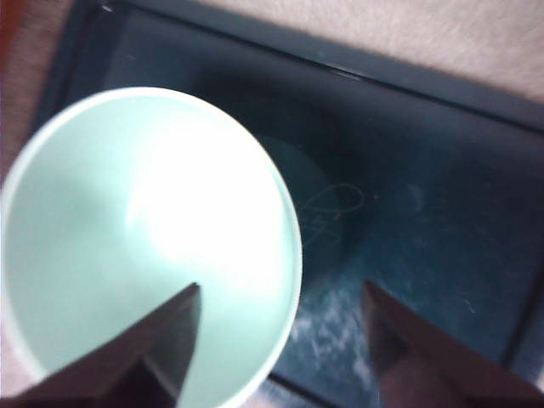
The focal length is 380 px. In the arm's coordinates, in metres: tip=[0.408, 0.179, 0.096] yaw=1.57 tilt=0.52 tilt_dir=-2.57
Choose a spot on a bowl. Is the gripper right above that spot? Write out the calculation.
Bowl: pixel (128, 230)
Going straight down, the gripper lands at: (293, 287)
Error right in the image ≈ -0.091 m
Error up in the image ≈ 0.018 m
Image right, in the arm's axes = (cos(yaw), sin(yaw)) = (cos(1.57), sin(1.57)) = (0.001, 1.000)
Image up, in the arm's axes = (-sin(yaw), cos(yaw)) = (-1.000, 0.001)
Move = error right × image right + error up × image up = -0.091 × (0.001, 1.000) + 0.018 × (-1.000, 0.001) = (-0.018, -0.091) m
Target = tip + move = (0.408, 0.179) + (-0.018, -0.091) = (0.390, 0.088) m
Length of the move = √((-0.018)² + (-0.091)²) = 0.093 m
Lined up (within 0.02 m)? 0.093 ≥ 0.02, so no
